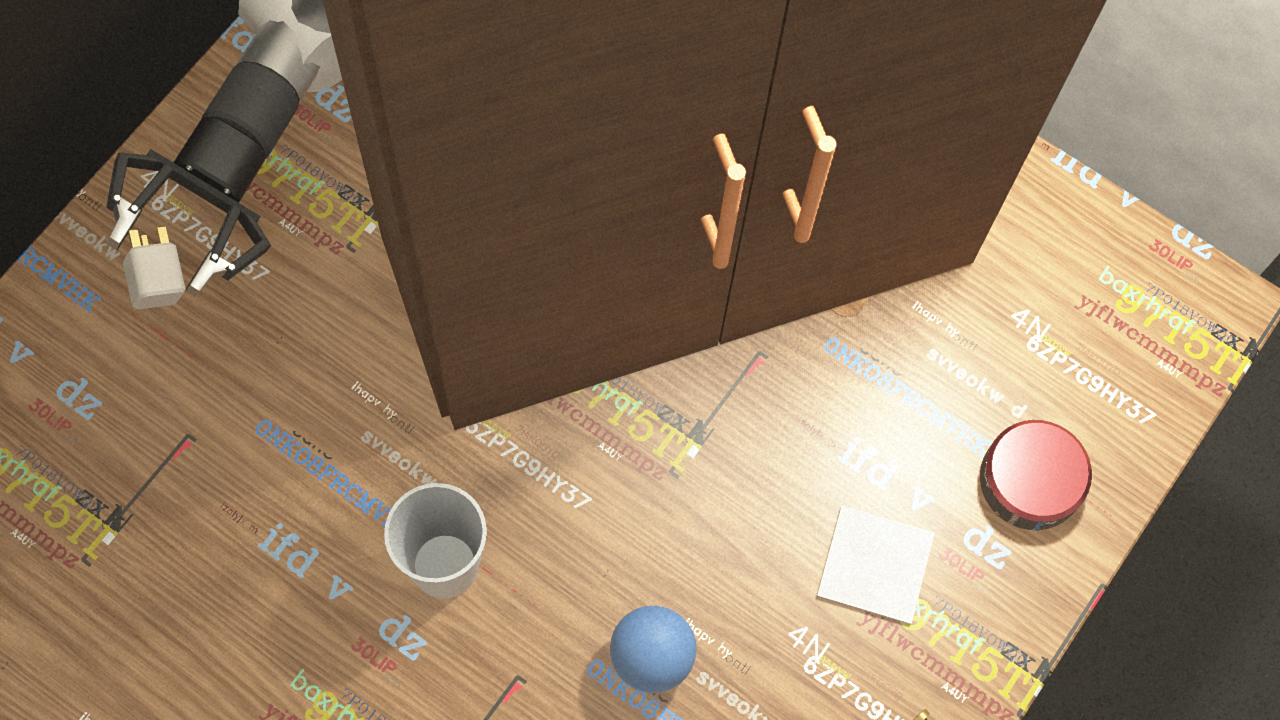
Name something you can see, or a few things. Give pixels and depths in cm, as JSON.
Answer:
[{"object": "can", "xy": [1035, 474], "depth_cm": 151.6}, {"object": "ball", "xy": [653, 649], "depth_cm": 142.9}]

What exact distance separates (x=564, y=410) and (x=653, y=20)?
0.587 m

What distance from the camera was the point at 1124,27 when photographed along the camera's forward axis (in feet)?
6.713

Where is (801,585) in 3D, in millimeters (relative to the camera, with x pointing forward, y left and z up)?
(1516, -129, -180)

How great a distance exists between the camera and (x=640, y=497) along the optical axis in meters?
1.537

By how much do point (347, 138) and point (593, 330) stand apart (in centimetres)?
33.6

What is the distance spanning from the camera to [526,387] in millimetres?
1509

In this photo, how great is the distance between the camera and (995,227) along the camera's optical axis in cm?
162.6

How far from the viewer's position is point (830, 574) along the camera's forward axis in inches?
59.65

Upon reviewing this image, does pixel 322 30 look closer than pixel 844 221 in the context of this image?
No

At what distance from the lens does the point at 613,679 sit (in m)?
1.487

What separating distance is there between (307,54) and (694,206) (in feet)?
1.422

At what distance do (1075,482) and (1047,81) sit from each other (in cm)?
37.0

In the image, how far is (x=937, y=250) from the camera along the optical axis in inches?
60.86

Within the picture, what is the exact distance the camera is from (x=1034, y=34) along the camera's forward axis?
121.2 cm

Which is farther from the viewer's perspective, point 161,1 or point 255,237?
point 161,1

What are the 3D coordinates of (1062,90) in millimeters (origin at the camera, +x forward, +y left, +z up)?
(2218, -492, 314)
